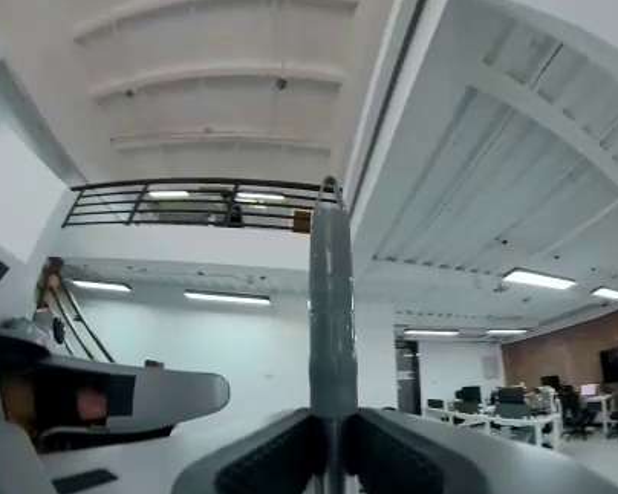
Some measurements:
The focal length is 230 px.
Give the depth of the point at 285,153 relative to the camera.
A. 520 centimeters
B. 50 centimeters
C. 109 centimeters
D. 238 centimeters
A
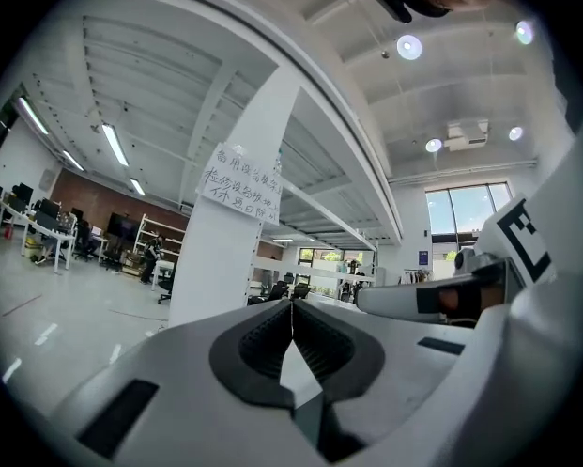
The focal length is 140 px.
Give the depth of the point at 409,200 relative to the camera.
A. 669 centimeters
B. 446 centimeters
B
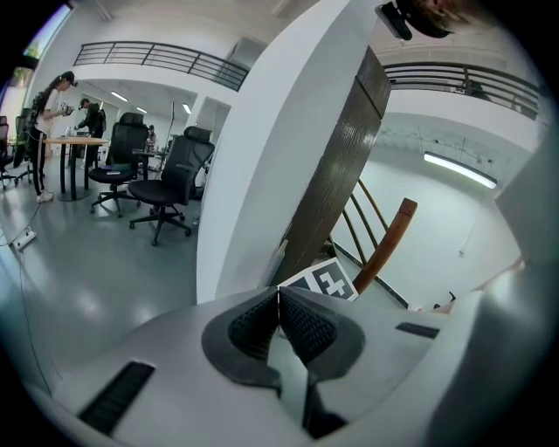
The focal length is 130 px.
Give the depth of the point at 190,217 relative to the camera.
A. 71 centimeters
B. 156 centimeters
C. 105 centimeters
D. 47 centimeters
B
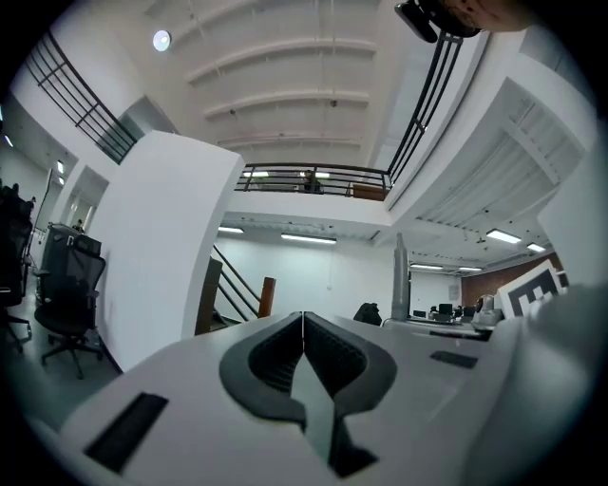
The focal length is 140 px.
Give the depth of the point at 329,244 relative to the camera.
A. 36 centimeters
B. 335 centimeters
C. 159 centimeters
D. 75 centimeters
B
